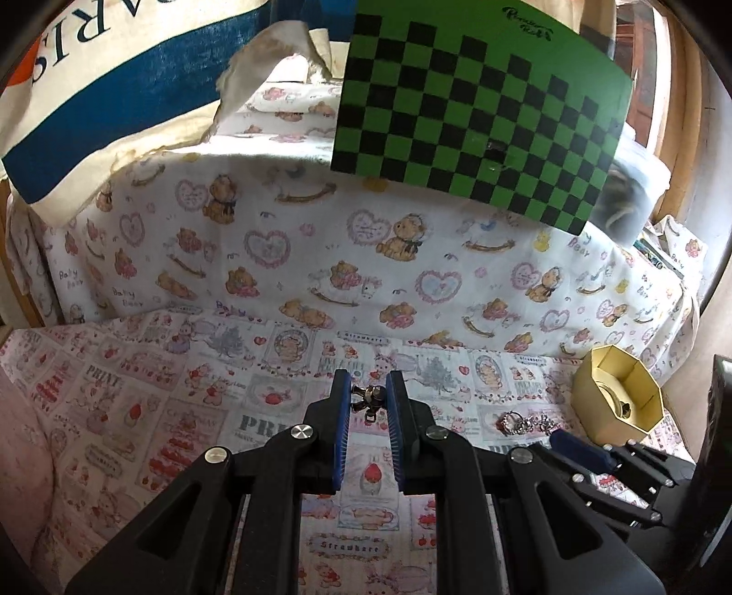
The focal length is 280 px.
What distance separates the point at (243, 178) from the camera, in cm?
Its depth is about 16.1 cm.
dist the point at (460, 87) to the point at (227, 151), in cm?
15.1 cm or so.
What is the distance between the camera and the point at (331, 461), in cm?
About 7.1 cm.
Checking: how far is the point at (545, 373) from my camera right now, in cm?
It's 24.2 cm away.
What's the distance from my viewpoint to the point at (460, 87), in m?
It's 0.103 m away.
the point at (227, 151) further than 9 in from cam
Nope
